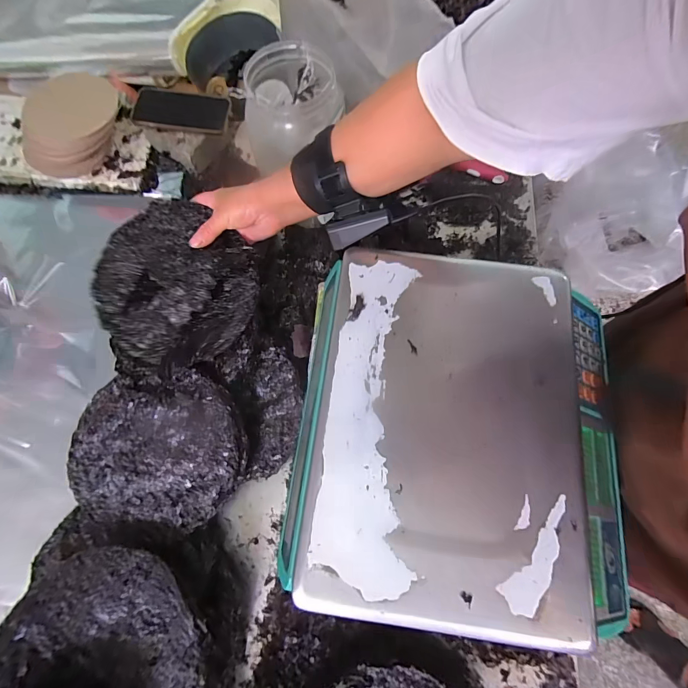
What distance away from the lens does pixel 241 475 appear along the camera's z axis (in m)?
0.42

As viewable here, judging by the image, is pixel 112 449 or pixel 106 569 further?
pixel 112 449

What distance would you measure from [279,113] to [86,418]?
435 mm

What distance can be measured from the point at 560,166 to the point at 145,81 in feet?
2.89

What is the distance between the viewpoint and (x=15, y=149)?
62.6 centimetres

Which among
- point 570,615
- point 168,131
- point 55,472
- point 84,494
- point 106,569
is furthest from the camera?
point 168,131

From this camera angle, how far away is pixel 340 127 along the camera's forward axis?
332 millimetres

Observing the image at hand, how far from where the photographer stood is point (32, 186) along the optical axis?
61.7 cm

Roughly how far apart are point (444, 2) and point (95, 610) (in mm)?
968

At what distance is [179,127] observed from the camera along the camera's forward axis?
0.59m

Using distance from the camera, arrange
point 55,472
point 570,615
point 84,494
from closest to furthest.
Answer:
point 570,615 → point 84,494 → point 55,472

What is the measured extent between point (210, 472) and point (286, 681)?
25.0cm

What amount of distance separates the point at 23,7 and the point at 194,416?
44.94 inches

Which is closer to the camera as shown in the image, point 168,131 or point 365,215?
point 365,215

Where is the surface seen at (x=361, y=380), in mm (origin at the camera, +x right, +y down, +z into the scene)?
(16, 33, 320)

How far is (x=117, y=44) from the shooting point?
0.69m

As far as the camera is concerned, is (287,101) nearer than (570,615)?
No

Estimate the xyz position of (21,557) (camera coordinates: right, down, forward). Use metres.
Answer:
(-0.416, 0.275, 0.451)

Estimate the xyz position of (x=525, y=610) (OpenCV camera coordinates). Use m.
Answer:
(0.134, 0.197, 0.258)

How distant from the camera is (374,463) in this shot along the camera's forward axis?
0.29 meters

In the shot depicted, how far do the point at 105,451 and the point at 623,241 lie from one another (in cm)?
139.8

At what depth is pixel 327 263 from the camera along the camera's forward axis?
558 millimetres

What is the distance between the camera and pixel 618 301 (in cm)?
125.4
